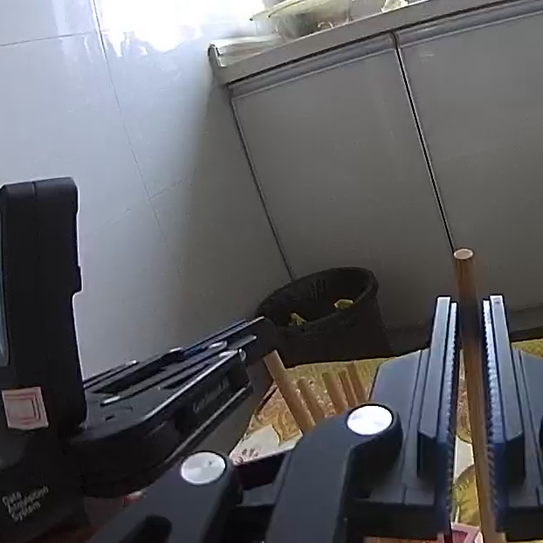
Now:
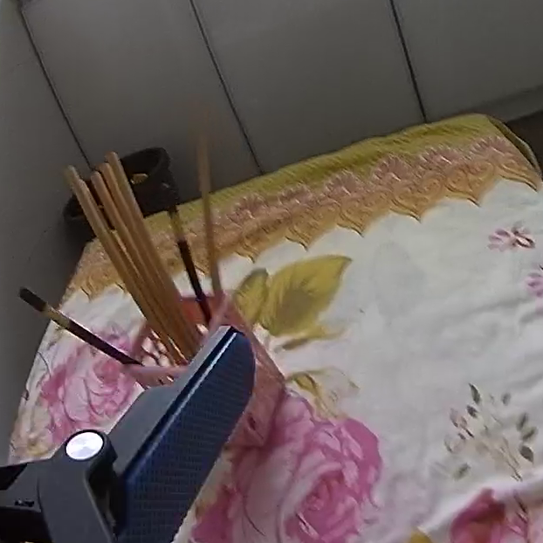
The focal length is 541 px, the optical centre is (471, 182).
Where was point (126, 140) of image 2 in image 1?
[332, 255]
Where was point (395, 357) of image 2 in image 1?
out of view
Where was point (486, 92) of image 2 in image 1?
out of view
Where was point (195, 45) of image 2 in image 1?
[417, 172]
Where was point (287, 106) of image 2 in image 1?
[507, 248]
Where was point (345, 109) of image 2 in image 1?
out of view
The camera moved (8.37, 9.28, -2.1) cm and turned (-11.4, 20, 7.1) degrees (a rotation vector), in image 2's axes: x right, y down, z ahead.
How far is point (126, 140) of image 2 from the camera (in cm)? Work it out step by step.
In image 1: (332, 255)
Lens distortion: too large to triangulate
Depth ~ 104.2 cm
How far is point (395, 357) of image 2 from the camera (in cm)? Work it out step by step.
In image 1: out of view, so can't triangulate
Depth ~ 39.9 cm
